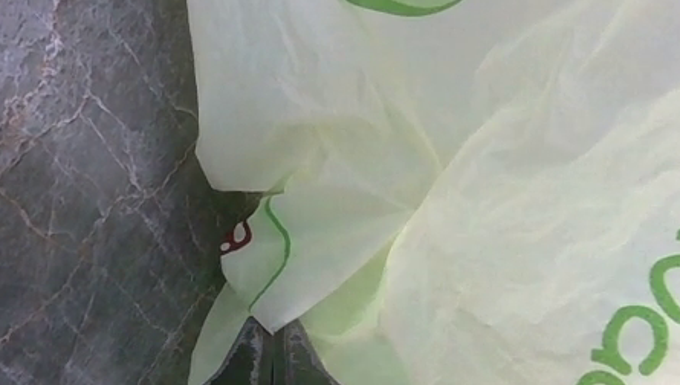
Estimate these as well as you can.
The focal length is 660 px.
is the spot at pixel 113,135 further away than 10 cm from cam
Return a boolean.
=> true
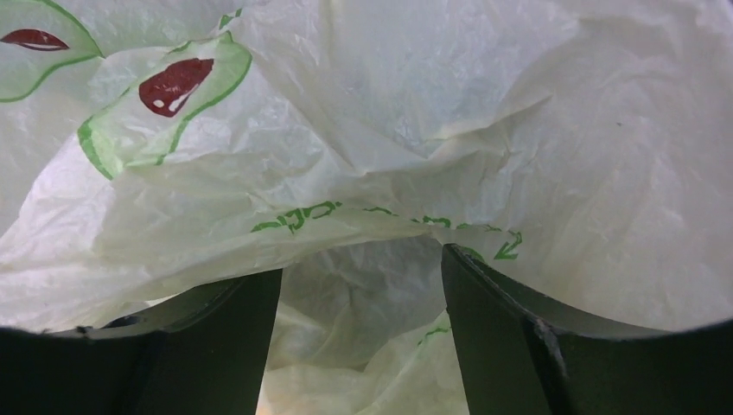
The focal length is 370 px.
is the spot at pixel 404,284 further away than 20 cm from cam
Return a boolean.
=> false
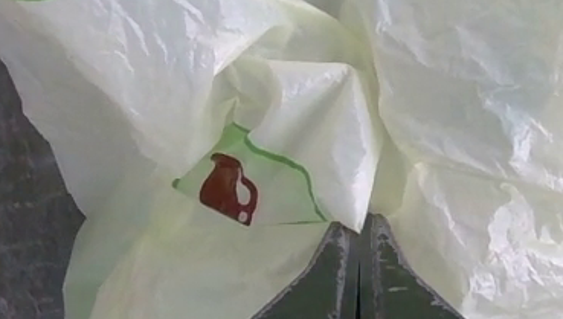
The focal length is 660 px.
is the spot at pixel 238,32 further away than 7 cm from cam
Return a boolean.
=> true
